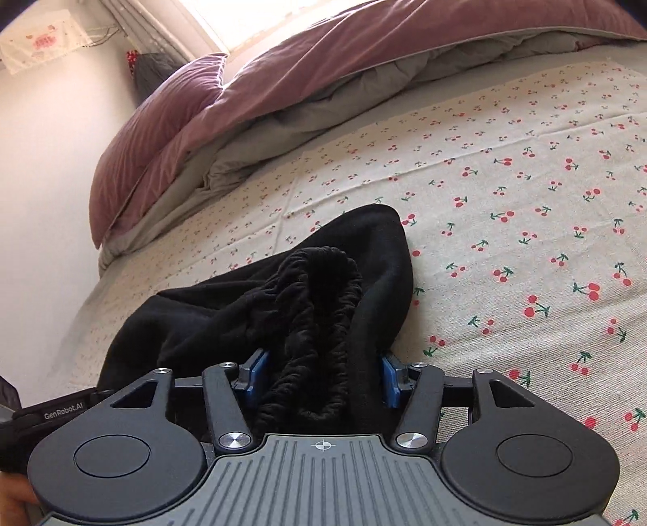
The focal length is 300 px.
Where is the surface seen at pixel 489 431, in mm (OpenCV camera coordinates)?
(37, 35, 54)

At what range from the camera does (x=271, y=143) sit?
1.663 ft

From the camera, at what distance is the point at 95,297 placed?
709 millimetres

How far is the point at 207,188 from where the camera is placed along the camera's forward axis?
59.2 centimetres

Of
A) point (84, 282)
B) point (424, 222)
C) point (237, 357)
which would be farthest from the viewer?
point (84, 282)

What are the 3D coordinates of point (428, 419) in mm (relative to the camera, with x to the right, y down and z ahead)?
(25, 34, 64)

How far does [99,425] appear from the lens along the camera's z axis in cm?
4.9

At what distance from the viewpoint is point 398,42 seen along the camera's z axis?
14.56 inches

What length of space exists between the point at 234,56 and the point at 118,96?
95.9cm

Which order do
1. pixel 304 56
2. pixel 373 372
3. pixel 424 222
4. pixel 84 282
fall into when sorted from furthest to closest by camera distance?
pixel 84 282, pixel 304 56, pixel 424 222, pixel 373 372

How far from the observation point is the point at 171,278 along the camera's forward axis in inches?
16.88

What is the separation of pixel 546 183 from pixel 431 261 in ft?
0.388

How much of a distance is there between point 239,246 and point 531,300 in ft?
1.054

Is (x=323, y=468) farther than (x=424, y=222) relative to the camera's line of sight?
No

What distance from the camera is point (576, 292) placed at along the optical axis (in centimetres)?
12.2

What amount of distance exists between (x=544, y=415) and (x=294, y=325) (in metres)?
0.104

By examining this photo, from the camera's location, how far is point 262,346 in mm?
134

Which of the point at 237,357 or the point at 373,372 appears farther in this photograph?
the point at 237,357

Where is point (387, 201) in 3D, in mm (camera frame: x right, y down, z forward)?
(56, -70, 263)

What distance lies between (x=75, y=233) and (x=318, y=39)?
1.567 m

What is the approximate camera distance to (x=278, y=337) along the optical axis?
135 mm

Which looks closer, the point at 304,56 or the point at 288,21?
the point at 304,56

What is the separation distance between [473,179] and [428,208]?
0.164 feet
